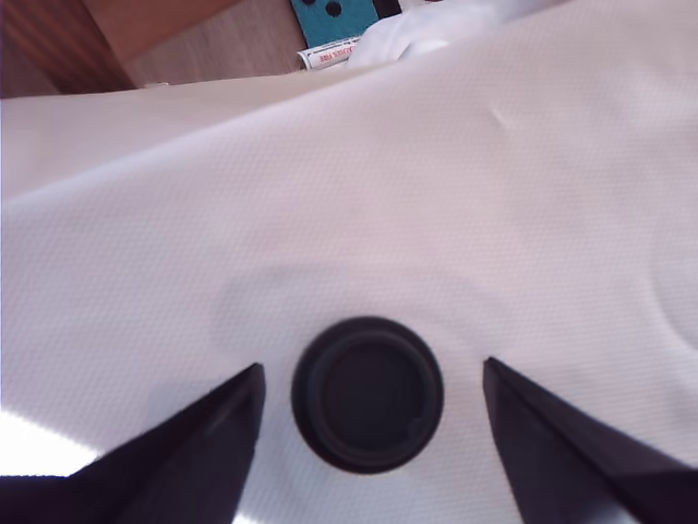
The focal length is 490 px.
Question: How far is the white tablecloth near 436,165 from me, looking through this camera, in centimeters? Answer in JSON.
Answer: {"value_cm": 16.4}

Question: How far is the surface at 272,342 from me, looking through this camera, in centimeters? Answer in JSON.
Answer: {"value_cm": 15.3}

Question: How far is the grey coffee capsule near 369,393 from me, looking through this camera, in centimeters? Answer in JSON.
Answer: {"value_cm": 12.2}

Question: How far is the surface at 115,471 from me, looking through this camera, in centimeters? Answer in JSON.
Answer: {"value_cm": 8.1}

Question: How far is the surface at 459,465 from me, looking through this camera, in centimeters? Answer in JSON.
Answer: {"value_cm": 15.9}

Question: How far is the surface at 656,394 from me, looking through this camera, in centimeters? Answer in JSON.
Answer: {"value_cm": 16.9}

